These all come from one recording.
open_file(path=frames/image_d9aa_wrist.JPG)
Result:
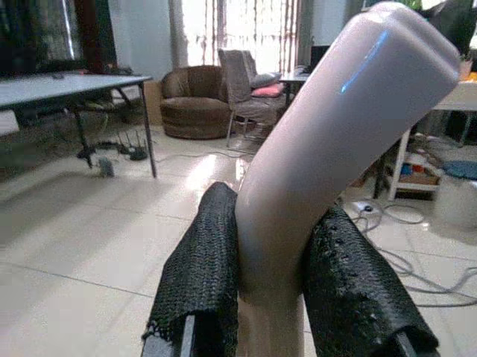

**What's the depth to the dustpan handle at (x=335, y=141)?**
I'd estimate 65 mm.

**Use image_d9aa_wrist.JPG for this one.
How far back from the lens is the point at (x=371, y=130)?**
Depth: 64 mm.

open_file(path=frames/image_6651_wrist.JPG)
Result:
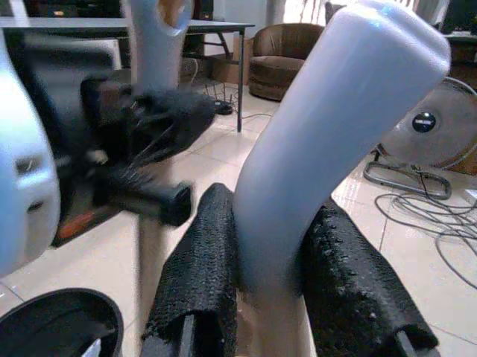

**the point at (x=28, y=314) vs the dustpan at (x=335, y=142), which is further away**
The point at (x=28, y=314) is deeper.

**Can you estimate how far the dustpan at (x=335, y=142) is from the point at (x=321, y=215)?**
approx 19 mm

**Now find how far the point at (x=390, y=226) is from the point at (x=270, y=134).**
Estimated: 1183 mm.

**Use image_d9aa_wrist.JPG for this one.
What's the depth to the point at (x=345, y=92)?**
About 63 mm from the camera.

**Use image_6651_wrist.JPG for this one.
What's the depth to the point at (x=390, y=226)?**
Looks like 1104 mm.

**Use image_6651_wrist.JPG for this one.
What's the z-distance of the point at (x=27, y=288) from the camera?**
Roughly 855 mm.

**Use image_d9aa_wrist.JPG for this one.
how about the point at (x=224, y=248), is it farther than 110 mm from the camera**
No.

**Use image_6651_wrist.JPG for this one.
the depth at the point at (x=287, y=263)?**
Its depth is about 76 mm.

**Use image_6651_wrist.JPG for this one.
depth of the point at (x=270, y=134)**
It's 73 mm away.

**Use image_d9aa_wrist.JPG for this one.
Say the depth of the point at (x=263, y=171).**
Roughly 73 mm from the viewpoint.

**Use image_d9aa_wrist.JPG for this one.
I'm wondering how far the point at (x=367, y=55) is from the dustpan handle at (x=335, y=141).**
It's about 19 mm.

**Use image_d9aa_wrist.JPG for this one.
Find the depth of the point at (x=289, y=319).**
Its depth is about 86 mm.

